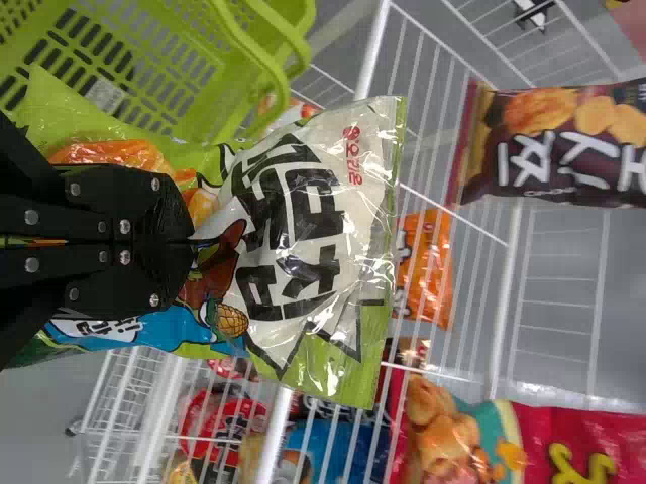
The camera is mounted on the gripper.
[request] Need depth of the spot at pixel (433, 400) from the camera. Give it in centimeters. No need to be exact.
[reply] around 35 centimeters
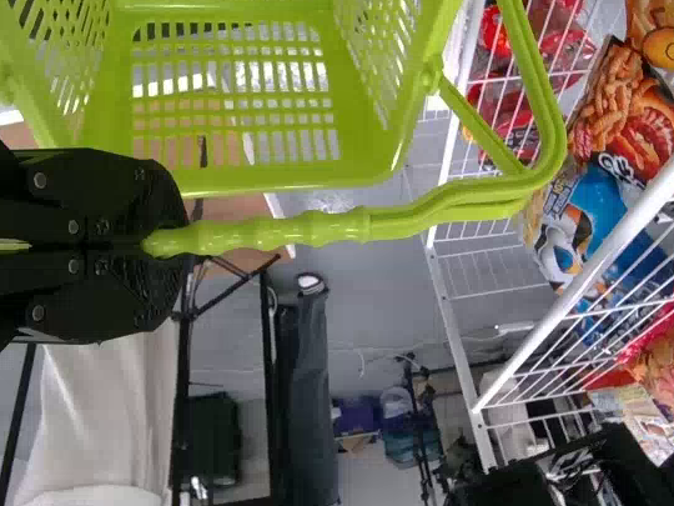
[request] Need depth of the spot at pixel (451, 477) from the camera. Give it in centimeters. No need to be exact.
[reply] around 313 centimeters
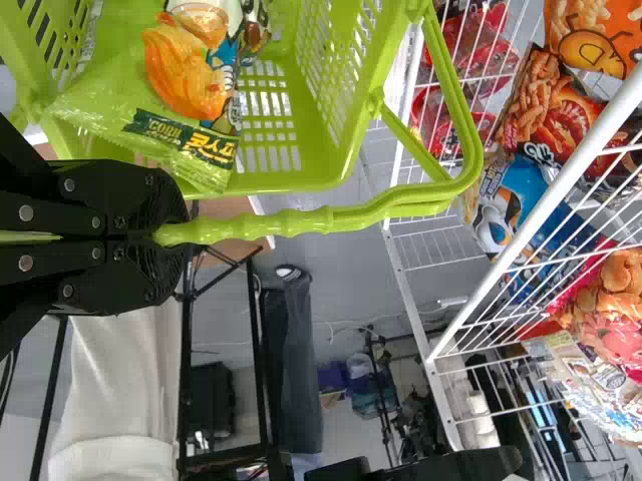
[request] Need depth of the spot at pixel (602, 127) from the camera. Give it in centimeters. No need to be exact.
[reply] around 21 centimeters
